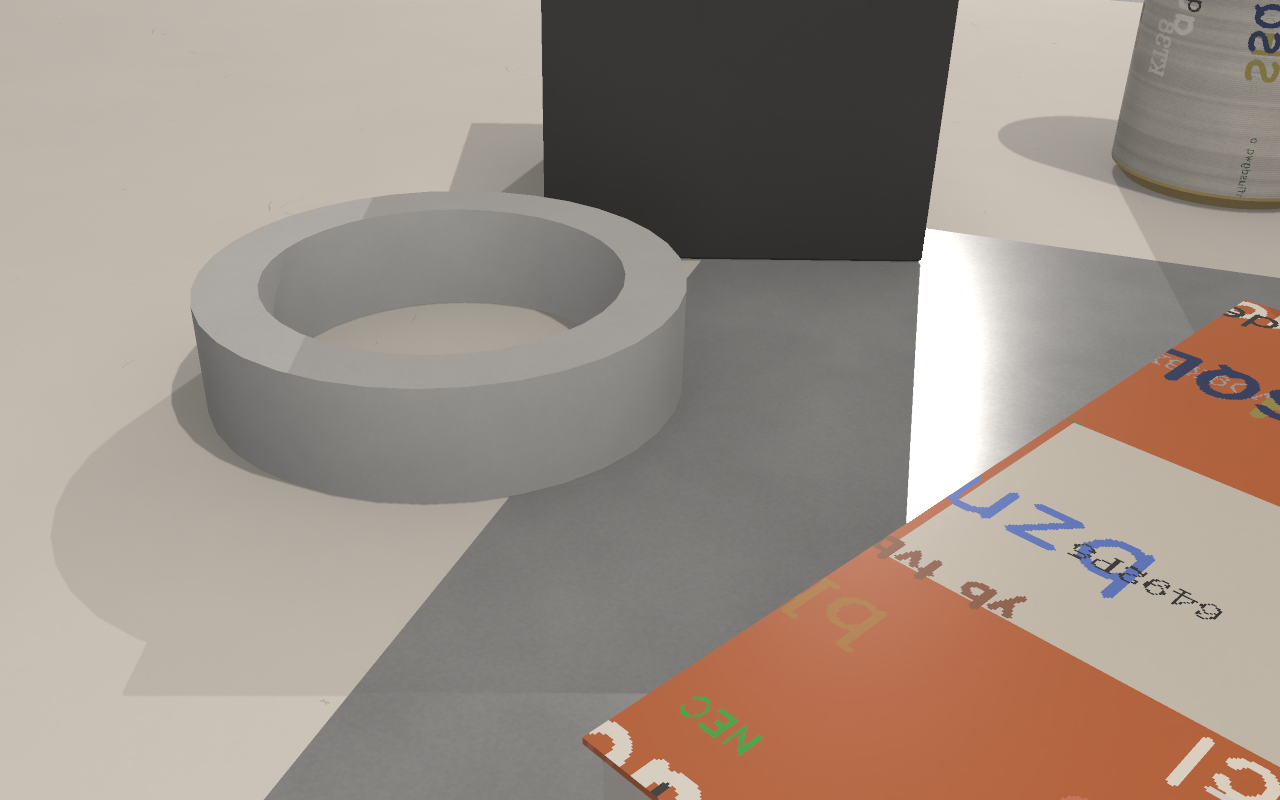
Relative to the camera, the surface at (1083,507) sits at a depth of 7.3 inches.
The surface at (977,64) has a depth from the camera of 20.8 inches.
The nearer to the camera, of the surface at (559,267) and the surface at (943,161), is the surface at (559,267).
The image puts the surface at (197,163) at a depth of 15.4 inches.
